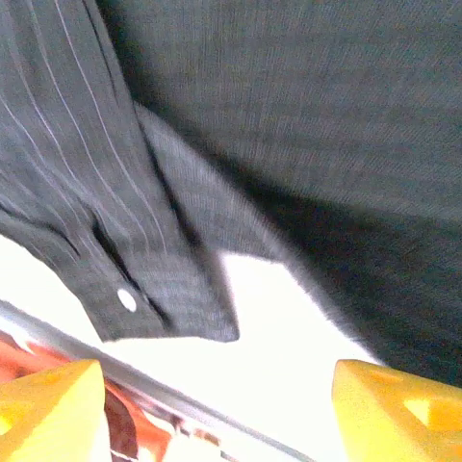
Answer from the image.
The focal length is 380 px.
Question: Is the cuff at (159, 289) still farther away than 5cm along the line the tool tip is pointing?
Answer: Yes

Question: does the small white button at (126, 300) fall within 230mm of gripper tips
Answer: Yes

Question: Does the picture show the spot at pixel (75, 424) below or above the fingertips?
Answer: Below

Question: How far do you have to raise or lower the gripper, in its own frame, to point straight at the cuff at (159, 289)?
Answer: Down by 3.6cm

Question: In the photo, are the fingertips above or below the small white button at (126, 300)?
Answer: Below

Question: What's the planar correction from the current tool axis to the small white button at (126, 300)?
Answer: Left by 5.0cm / down by 5.3cm

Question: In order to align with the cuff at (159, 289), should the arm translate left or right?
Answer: Left

